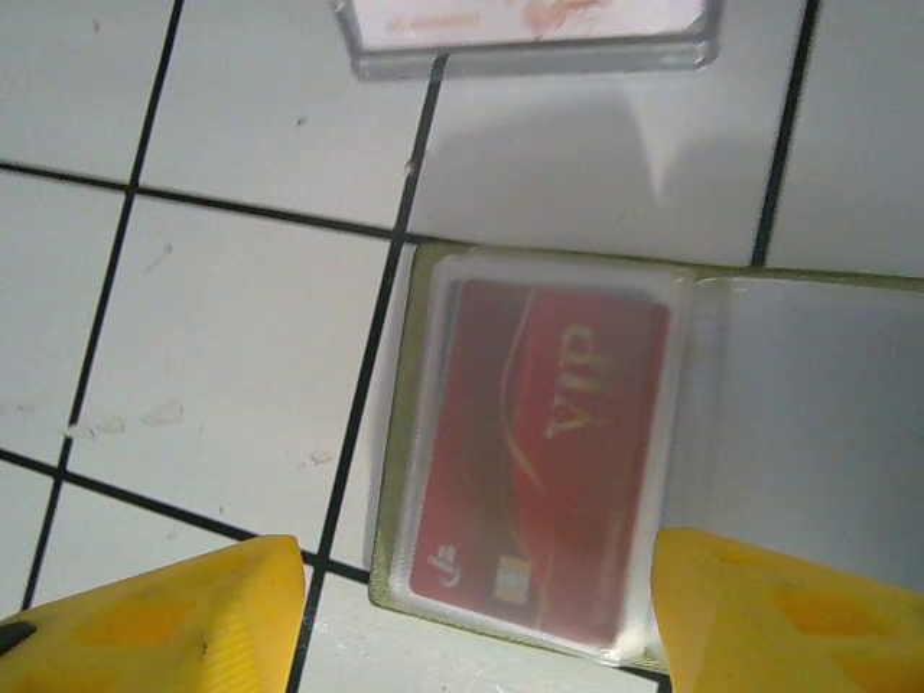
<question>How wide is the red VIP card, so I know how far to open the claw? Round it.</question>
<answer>2 in</answer>
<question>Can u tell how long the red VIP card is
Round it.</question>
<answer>3 in</answer>
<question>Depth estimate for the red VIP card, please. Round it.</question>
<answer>6 in</answer>
